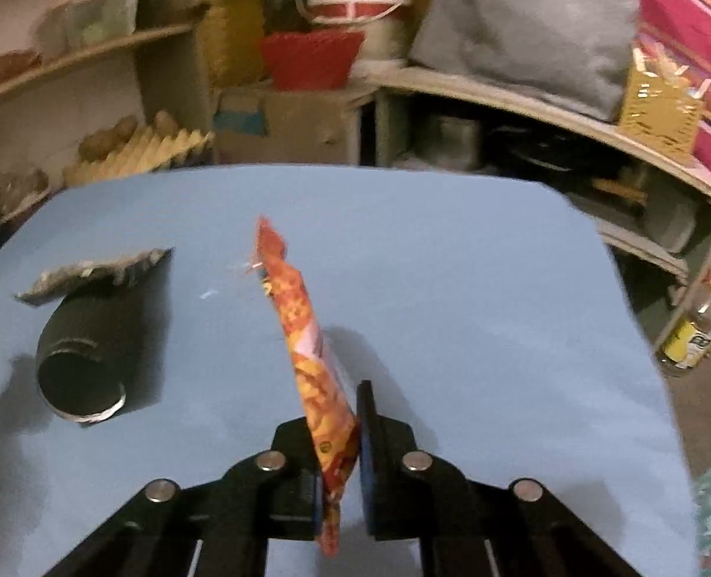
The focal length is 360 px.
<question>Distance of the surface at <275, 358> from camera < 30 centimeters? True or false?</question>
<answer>true</answer>
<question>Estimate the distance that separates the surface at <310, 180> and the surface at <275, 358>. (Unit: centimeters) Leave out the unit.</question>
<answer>22.3</answer>
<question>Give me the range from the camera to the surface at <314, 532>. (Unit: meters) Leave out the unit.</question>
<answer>0.063</answer>
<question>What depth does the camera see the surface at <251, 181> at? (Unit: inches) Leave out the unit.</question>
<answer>14.5</answer>
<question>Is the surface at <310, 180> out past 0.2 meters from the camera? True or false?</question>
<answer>true</answer>
